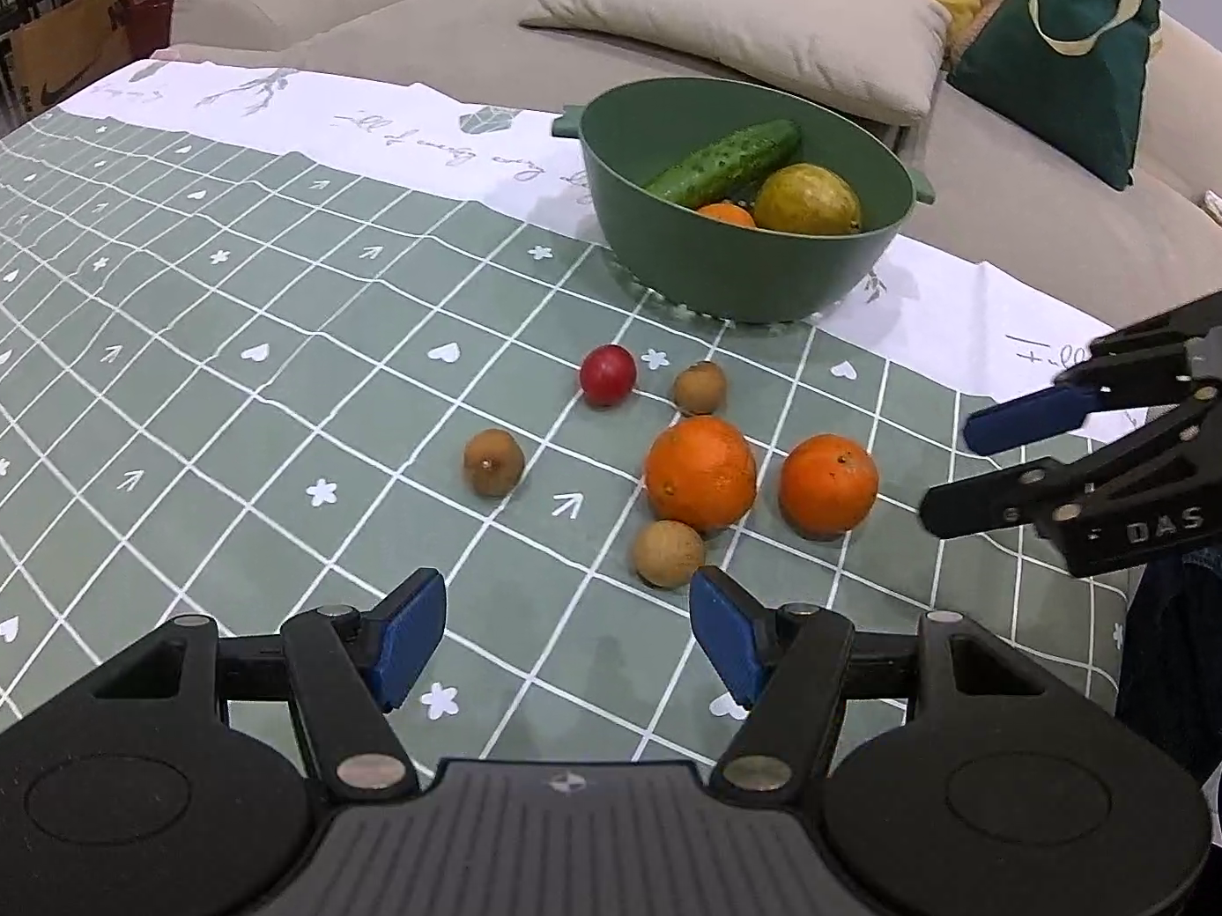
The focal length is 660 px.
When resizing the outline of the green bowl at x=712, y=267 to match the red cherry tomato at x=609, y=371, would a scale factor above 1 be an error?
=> yes
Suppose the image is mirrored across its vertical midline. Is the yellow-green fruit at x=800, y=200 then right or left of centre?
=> left
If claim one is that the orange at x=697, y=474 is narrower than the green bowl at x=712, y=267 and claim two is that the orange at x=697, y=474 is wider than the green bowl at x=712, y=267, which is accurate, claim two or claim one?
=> claim one
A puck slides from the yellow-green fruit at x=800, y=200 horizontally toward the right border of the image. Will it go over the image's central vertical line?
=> no
